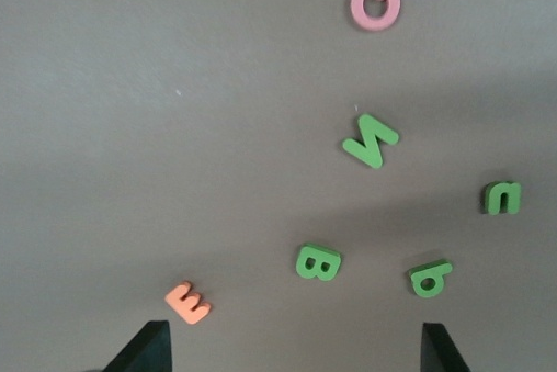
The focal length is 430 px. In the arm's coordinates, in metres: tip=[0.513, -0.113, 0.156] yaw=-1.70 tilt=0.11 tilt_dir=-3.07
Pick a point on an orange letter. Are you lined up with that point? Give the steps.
Orange letter: at (189, 302)
Spot straight below the gripper: (304, 226)
Error right in the image ≈ -0.090 m
Error up in the image ≈ -0.058 m
Image right, in the arm's axes = (cos(yaw), sin(yaw)) = (cos(-1.70), sin(-1.70)) = (-0.129, -0.992)
Image up, in the arm's axes = (-sin(yaw), cos(yaw)) = (0.992, -0.129)
Move = error right × image right + error up × image up = -0.090 × (-0.129, -0.992) + (-0.058) × (0.992, -0.129) = (-0.046, 0.097) m
Goal = tip + move = (0.513, -0.113) + (-0.046, 0.097) = (0.467, -0.016) m
Distance to move = √((-0.046)² + 0.097²) = 0.107 m
Lined up (within 0.02 m)? 0.107 ≥ 0.02, so no
